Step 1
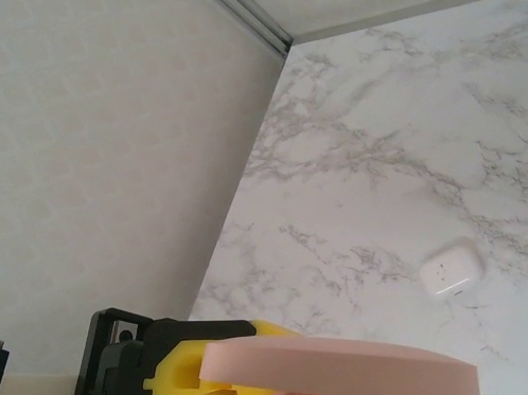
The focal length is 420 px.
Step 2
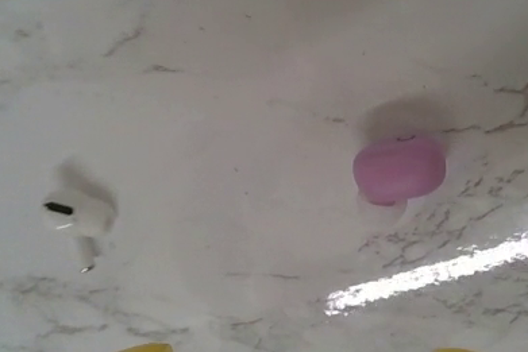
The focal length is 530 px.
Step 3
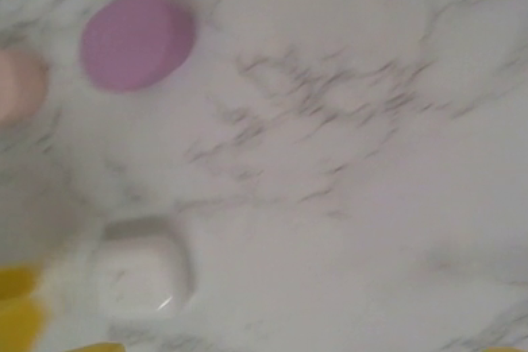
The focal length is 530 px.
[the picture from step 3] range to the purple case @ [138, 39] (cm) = 25.0
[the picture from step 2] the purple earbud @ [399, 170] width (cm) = 1.5
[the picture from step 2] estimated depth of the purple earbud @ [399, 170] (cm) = 11.9
